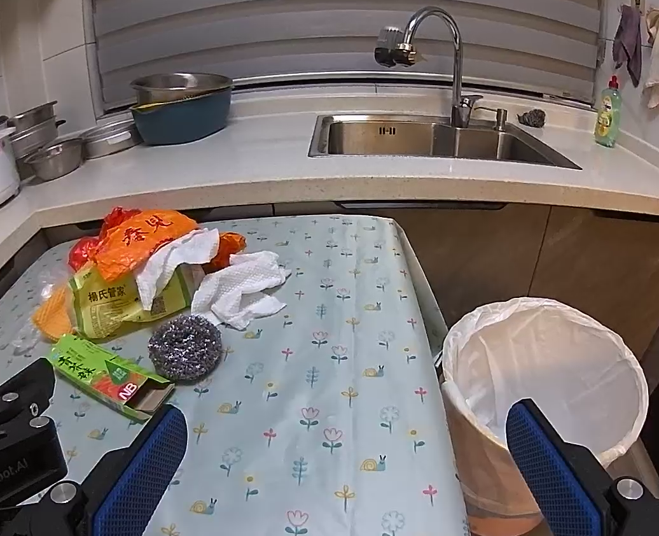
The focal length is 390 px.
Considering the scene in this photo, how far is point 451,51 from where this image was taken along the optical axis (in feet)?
3.416

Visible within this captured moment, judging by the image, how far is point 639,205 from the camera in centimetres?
62.0

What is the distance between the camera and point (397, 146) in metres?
1.071

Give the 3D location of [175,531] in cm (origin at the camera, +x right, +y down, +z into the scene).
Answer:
(-11.7, 19.0, 22.7)

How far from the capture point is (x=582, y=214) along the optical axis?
0.655 m

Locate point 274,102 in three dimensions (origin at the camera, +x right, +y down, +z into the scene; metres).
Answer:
(-0.165, -0.488, 1.090)

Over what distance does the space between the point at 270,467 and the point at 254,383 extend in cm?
9.2

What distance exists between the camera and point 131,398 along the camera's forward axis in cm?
31.7

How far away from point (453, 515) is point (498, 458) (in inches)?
3.90

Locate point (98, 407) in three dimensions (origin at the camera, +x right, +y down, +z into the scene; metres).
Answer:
(-0.232, 0.134, 0.328)

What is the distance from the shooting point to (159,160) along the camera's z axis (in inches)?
31.48

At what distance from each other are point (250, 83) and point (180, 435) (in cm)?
119.4

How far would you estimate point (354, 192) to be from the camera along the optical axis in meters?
0.635

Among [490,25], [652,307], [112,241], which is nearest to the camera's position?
[112,241]

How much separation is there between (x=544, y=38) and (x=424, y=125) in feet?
1.802

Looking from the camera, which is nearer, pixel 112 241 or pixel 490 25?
pixel 112 241

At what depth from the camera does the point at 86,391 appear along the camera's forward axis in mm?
334

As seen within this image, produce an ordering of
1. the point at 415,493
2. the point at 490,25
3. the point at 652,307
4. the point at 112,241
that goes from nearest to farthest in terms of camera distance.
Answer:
the point at 415,493 → the point at 112,241 → the point at 652,307 → the point at 490,25

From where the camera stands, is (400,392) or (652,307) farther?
(652,307)

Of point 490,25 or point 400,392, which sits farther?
point 490,25

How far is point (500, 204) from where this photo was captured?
0.642 metres

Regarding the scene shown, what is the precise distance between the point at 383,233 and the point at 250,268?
0.219m

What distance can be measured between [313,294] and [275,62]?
2.962 ft
